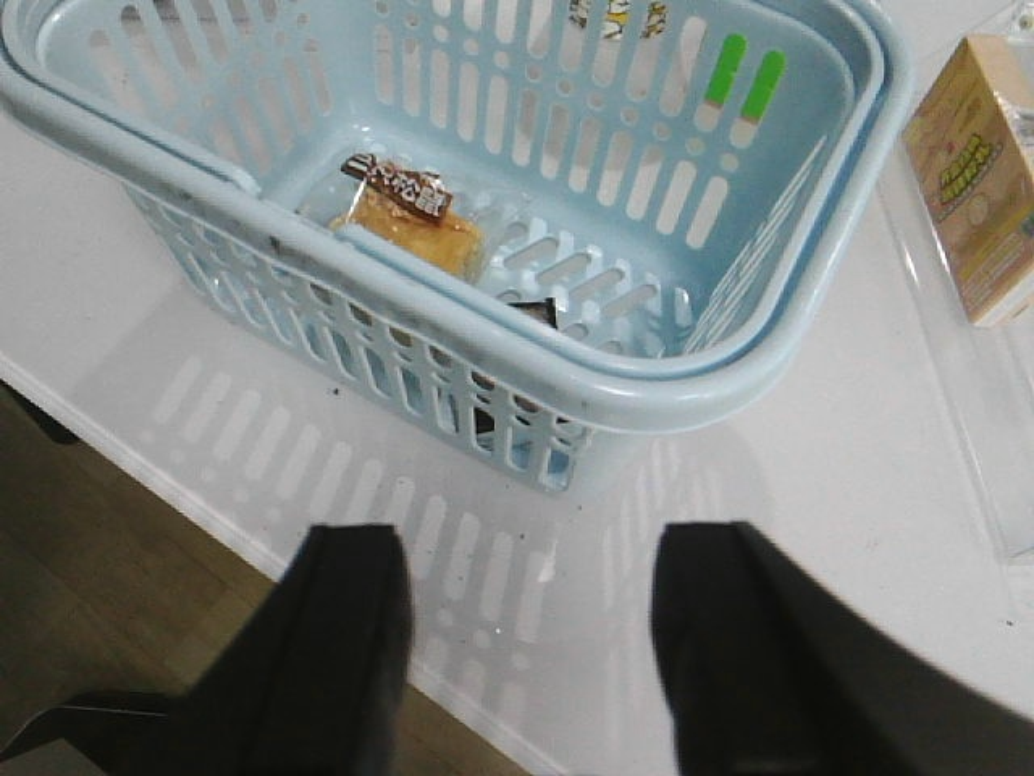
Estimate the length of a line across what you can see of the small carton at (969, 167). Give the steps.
Physical span ~ 16.6 cm
Edges: (969, 36), (969, 319)
Apparent span = 319 - 36 = 283 px
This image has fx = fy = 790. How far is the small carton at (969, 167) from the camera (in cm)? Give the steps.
Depth = focal length * physical span / apparent span = 790 * 16.6 / 283 = 46.3 cm
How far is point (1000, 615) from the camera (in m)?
0.39
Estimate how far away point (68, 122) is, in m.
0.27
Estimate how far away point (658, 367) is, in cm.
23.0
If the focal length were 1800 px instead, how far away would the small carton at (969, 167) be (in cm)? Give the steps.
Depth = focal length * physical span / apparent span = 1800 * 16.6 / 283 = 105.6 cm
